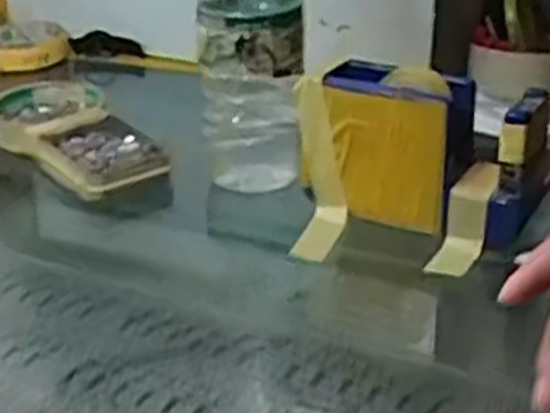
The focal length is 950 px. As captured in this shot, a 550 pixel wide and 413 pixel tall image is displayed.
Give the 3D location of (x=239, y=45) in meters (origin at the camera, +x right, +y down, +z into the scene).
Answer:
(-0.021, -0.094, 0.551)

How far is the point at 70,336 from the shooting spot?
1.501ft

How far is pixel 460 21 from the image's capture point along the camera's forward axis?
85.0cm

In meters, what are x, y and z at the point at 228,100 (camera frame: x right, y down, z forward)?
(-0.029, -0.065, 0.576)

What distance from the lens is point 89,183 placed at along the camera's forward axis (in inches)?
23.20

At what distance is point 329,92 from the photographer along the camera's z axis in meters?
0.53

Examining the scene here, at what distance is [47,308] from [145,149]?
0.17m

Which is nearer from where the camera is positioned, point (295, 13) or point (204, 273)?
point (295, 13)

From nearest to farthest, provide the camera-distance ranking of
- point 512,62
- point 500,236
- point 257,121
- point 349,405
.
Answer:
point 349,405 < point 500,236 < point 257,121 < point 512,62

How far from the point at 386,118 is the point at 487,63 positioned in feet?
0.87

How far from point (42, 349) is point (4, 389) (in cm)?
3.2

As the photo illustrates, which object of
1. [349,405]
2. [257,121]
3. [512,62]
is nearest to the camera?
[349,405]

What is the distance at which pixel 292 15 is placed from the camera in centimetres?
56.9

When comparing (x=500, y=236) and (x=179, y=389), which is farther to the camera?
(x=500, y=236)

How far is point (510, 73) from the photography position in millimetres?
751

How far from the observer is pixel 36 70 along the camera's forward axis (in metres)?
0.83

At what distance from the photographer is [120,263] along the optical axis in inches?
36.40

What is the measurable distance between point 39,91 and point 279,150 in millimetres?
227

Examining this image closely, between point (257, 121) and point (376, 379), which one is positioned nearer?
point (376, 379)

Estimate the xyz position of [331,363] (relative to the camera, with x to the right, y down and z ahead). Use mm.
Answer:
(25, 70, 432)

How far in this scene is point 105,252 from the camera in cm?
91.4

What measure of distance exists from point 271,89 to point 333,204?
0.08 m

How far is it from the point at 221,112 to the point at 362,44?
0.45m
